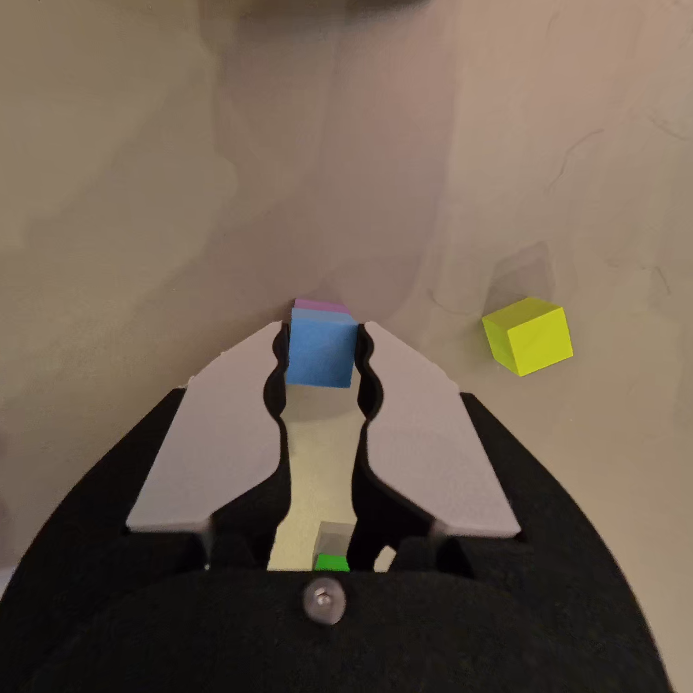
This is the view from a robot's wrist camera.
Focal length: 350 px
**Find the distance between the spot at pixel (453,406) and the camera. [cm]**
9.0

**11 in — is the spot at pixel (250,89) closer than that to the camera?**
Yes.

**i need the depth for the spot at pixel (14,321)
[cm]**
16.1

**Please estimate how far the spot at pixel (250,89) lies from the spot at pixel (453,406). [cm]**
14.9

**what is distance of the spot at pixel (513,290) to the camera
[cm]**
18.6

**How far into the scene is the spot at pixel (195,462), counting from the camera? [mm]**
70

